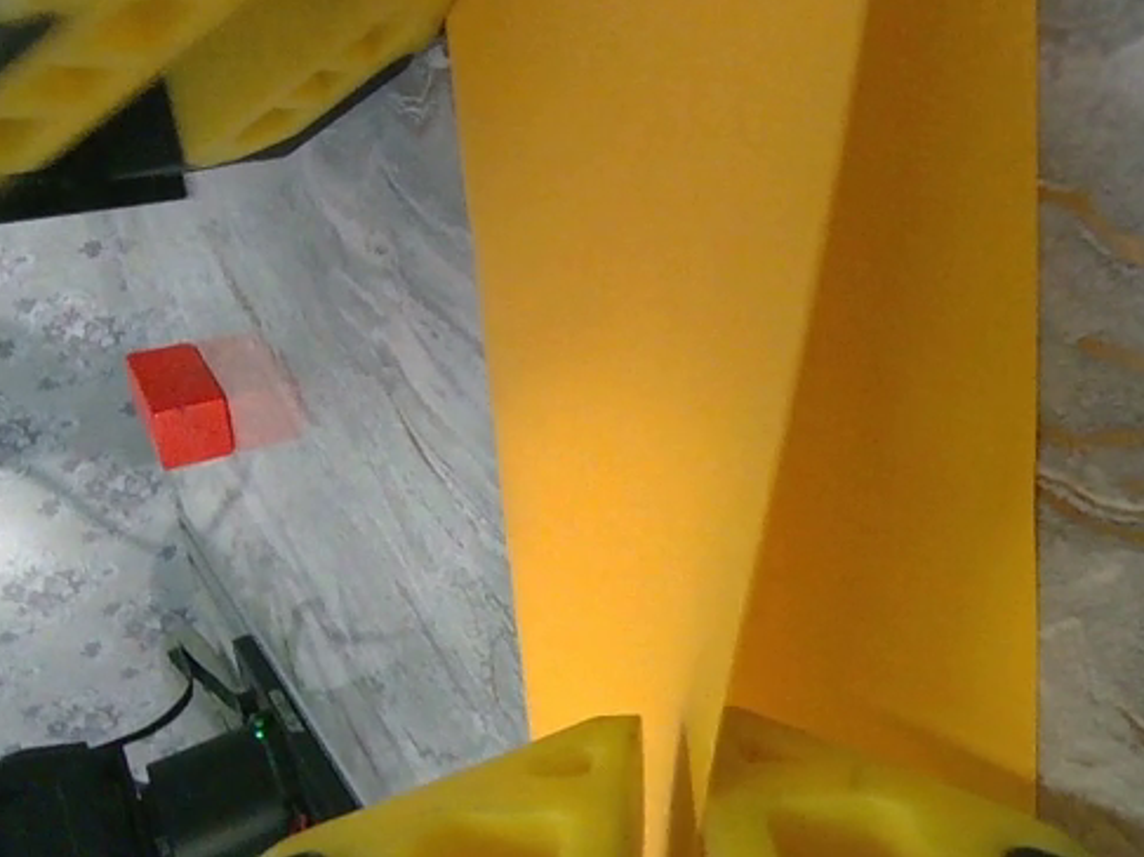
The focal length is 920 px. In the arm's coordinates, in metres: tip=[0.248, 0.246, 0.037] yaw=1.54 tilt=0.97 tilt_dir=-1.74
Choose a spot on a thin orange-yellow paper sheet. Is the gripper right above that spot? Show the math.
Thin orange-yellow paper sheet: pixel (745, 62)
Where the gripper would land: (775, 701)
Error right in the picture ~ -0.010 m
Error up in the picture ~ 0.066 m
Picture right, in the arm's axes = (cos(yaw), sin(yaw)) = (cos(1.54), sin(1.54)) = (0.031, 1.000)
Picture up, in the arm's axes = (-sin(yaw), cos(yaw)) = (-1.000, 0.031)
Move = error right * picture right + error up * picture up = -0.010 * (0.031, 1.000) + 0.066 * (-1.000, 0.031) = (-0.066, -0.008) m
Target = tip + move = (0.248, 0.246) + (-0.066, -0.008) = (0.182, 0.238) m
Distance to move = sqrt((-0.066)**2 + (-0.008)**2) = 0.066 m
Lined up (within 0.02 m)? 0.066 >= 0.02, so no
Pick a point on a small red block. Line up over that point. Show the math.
Small red block: pixel (180, 403)
Where the gripper would land: (775, 701)
Error right in the picture ~ -0.351 m
Error up in the picture ~ -0.055 m (as if seen from straight overhead; perspective puts the point's pixel above the landing spot)
Picture right, in the arm's axes = (cos(yaw), sin(yaw)) = (cos(1.54), sin(1.54)) = (0.031, 1.000)
Picture up, in the arm's axes = (-sin(yaw), cos(yaw)) = (-1.000, 0.031)
Move = error right * picture right + error up * picture up = -0.351 * (0.031, 1.000) + (-0.055) * (-1.000, 0.031) = (0.044, -0.353) m
Target = tip + move = (0.248, 0.246) + (0.044, -0.353) = (0.292, -0.107) m
Distance to move = sqrt(0.044**2 + (-0.353)**2) = 0.356 m
Lined up before the move (within 0.02 m)? 0.356 >= 0.02, so no
